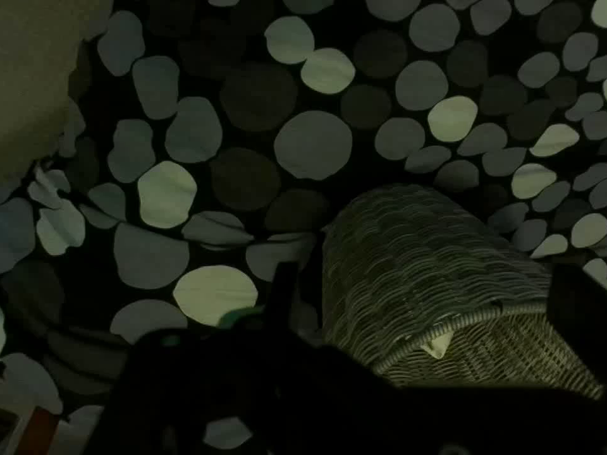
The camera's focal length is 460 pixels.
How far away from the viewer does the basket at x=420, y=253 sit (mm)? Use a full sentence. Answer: The basket at x=420, y=253 appears at a camera distance of 401 mm.
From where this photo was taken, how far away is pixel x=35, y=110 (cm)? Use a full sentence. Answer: Looking through the camera, pixel x=35, y=110 is about 114.5 cm away.
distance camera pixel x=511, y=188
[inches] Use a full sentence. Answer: The camera is separated from pixel x=511, y=188 by 22.4 in.
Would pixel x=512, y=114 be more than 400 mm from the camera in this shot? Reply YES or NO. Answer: YES
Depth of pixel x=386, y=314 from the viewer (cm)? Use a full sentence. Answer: Pixel x=386, y=314 has a depth from the camera of 35.4 cm.
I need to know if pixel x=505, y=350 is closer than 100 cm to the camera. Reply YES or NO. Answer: YES
